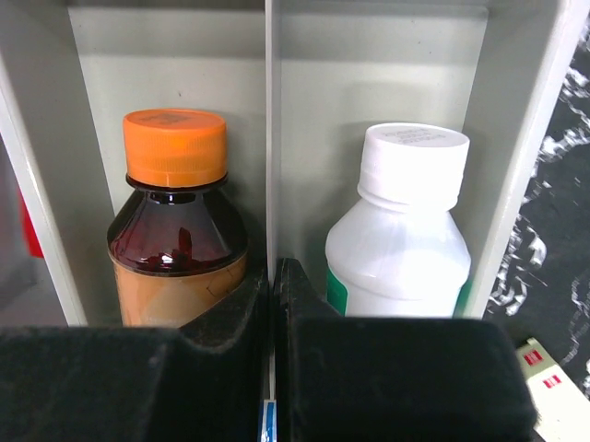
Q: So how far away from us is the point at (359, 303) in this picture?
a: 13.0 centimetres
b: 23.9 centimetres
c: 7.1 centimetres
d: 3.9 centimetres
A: a
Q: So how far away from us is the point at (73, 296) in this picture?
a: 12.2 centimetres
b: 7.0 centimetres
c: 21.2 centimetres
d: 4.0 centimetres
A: a
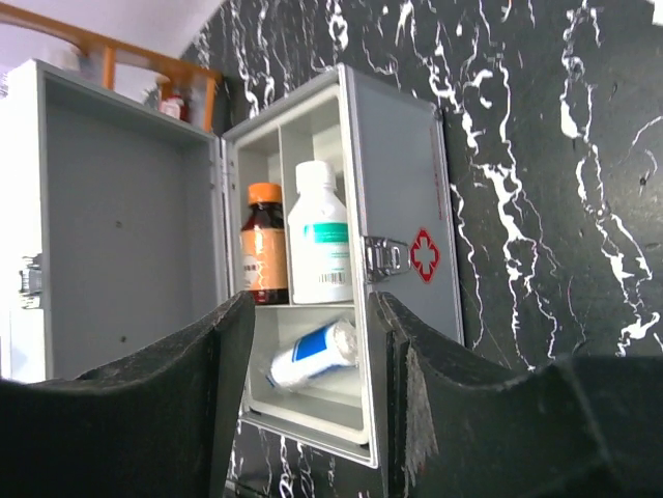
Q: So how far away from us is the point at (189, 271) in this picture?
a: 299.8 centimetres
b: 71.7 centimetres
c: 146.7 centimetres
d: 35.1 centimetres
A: d
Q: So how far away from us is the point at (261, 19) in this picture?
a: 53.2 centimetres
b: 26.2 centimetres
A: a
